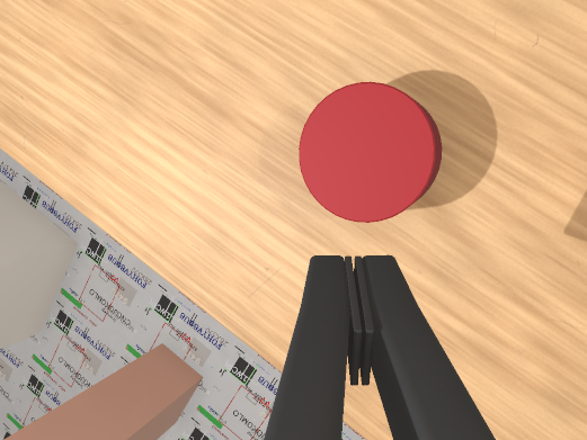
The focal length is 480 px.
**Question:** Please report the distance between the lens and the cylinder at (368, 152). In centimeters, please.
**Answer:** Around 15.9 cm

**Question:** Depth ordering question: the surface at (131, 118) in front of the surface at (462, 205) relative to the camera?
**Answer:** No

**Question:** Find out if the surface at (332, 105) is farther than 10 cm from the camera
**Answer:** Yes

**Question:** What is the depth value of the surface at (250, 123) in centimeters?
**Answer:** Around 20.4 cm

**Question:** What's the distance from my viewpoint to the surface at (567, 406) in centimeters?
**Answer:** Around 17.3 cm

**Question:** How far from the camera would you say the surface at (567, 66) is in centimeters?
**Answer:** Around 15.9 cm

